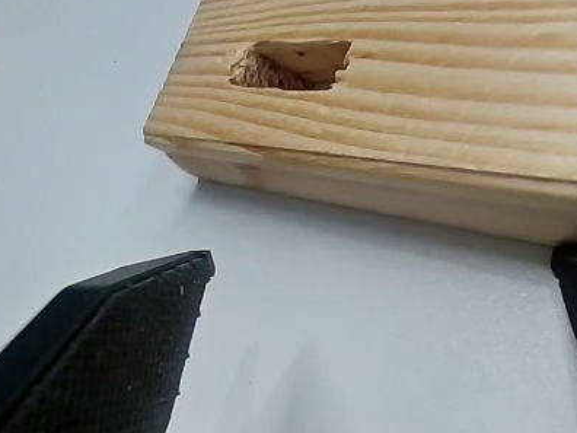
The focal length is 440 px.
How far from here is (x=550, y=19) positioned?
0.08 m

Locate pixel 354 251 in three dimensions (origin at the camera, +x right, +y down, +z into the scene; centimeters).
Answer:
(1.7, 0.9, 11.1)

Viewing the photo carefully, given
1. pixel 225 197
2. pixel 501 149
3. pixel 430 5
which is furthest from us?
pixel 225 197

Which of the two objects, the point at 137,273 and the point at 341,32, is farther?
the point at 341,32

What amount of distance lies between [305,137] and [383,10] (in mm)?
37

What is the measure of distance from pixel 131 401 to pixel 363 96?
75mm

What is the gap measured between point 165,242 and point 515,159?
116 mm

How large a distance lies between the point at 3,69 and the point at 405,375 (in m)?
0.29

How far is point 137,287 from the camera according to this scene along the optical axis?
0.08 metres

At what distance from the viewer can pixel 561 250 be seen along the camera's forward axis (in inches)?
3.05

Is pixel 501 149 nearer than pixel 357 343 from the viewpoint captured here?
Yes

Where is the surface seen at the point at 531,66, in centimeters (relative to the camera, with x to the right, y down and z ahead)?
(4.5, -2.8, 7.6)

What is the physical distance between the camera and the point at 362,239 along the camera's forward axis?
111mm

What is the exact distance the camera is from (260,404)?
0.11 m

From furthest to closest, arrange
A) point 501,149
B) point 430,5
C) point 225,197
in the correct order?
point 225,197 > point 430,5 > point 501,149

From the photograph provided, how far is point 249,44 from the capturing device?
0.435 ft

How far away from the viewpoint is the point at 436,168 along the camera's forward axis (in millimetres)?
81

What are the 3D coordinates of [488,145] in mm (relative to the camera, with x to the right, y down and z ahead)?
(36, -13, 76)

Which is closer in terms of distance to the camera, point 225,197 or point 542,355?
point 542,355

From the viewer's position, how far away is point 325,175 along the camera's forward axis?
10.7 centimetres

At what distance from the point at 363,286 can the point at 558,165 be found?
0.173ft

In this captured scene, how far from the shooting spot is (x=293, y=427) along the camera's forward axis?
0.10 m
